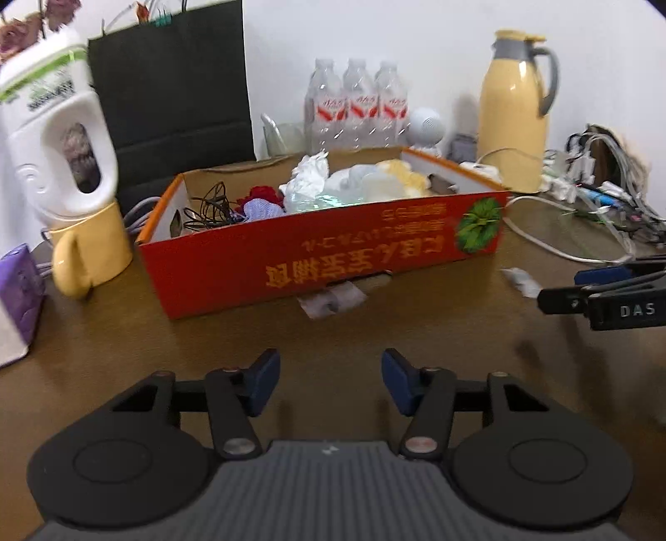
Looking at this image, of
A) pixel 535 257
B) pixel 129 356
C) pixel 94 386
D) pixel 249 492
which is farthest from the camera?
pixel 535 257

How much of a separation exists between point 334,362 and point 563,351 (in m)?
0.167

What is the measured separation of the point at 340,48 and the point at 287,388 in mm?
566

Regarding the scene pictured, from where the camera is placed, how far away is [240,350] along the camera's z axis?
0.648 ft

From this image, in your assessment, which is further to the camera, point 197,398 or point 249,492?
point 197,398

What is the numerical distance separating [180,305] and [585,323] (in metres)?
0.328

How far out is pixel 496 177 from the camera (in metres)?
0.421

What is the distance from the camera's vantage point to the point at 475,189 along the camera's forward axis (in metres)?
0.304

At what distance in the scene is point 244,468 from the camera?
51mm

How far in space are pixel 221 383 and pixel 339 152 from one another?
384mm

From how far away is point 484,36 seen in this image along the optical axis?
1.599 ft

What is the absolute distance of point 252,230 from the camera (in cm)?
20.1

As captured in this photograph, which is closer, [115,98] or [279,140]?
[115,98]

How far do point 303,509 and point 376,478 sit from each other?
1.5 centimetres

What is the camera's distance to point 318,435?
0.476ft

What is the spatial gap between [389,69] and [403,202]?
16.49 inches

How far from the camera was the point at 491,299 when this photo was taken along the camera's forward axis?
0.758 feet

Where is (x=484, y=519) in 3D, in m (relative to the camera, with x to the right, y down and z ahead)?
(0.026, 0.041, 0.036)

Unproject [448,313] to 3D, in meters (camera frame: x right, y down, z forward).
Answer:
(0.088, 0.026, 0.220)

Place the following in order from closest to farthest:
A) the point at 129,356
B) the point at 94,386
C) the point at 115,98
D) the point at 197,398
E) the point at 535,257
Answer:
the point at 197,398 < the point at 94,386 < the point at 129,356 < the point at 535,257 < the point at 115,98

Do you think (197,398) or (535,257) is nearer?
(197,398)

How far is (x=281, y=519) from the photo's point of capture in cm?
3.9

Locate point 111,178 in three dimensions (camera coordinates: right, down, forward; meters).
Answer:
(-0.239, -0.109, 0.263)
